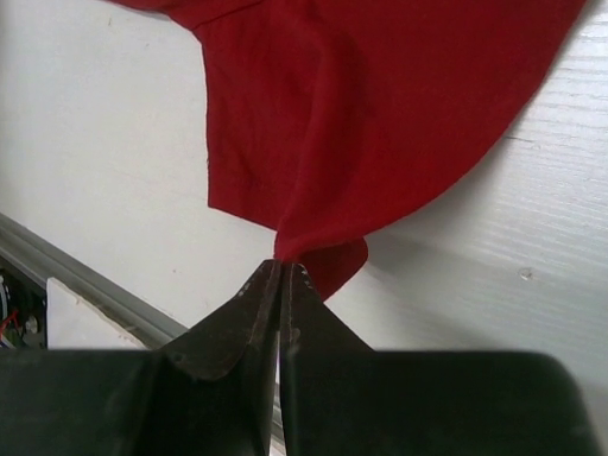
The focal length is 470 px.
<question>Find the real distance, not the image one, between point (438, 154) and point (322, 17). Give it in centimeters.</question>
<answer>8.7</answer>
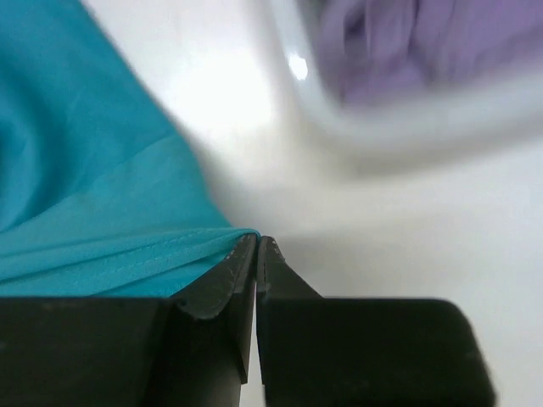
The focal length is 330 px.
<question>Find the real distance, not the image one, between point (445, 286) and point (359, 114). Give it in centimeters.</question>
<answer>15.9</answer>
